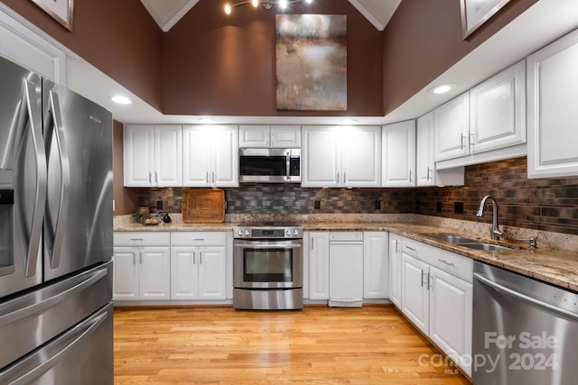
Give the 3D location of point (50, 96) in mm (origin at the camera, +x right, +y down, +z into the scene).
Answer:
(-959, -388, 1141)

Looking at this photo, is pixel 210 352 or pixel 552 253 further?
pixel 210 352

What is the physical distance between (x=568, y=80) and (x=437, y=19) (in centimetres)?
103

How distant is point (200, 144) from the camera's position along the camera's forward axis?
349cm

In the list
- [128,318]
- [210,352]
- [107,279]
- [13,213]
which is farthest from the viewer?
[128,318]

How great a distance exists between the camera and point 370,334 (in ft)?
8.63

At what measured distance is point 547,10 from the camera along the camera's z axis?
1.36m

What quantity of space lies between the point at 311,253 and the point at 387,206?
54.2 inches

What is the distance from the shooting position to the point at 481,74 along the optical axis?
2.07 metres

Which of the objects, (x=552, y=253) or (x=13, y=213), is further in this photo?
(x=552, y=253)

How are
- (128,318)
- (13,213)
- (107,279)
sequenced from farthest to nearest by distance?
(128,318) → (107,279) → (13,213)

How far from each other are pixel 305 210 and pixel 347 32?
2187 millimetres

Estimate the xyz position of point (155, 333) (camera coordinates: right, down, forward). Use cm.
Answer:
(-126, 133, 268)

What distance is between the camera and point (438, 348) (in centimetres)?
231

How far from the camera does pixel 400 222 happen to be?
3.85 m

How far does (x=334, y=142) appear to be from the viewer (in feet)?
11.6

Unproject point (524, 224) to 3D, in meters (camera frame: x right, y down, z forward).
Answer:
(1.83, 0.25, 2.21)

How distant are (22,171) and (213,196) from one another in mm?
2727

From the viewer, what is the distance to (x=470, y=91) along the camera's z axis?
91.4 inches

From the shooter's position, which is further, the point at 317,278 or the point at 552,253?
the point at 317,278

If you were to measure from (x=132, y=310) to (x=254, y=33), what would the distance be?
3389 millimetres

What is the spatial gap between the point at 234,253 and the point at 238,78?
1962 millimetres

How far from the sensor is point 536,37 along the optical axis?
1571 millimetres
